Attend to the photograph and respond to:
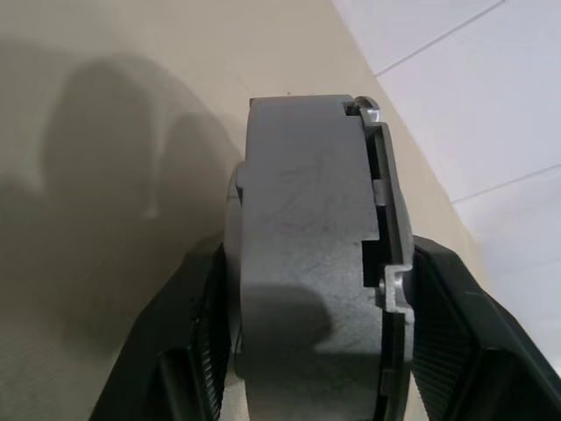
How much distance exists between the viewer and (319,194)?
0.07 metres

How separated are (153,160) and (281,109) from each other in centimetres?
5.8

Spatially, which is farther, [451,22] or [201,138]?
[451,22]

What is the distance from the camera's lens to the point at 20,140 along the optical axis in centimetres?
9.2

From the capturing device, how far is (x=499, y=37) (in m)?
0.46

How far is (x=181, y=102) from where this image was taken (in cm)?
14.7

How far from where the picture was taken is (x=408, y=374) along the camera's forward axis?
6.6 cm

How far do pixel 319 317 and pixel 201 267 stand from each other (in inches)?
1.08

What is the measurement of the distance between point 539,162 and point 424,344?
0.70 meters

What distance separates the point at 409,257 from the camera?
0.07 meters

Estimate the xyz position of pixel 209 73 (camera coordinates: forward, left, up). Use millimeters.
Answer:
(171, 35, 69)

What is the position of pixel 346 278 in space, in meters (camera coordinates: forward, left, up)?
(0.066, -0.013, -0.013)

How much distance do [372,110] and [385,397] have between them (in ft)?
0.21

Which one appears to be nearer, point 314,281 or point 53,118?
point 314,281

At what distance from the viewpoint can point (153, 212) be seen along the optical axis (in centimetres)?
11.5

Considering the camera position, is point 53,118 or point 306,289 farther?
point 53,118

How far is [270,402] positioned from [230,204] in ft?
0.14

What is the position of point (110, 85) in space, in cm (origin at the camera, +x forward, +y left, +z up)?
(12.2, 6.1, 4.5)

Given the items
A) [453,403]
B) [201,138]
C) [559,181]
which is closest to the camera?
[453,403]

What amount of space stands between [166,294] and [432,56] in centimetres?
53.8

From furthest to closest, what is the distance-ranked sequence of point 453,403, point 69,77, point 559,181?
point 559,181 → point 69,77 → point 453,403

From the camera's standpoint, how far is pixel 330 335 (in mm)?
65

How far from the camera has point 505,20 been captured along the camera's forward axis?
17.54 inches
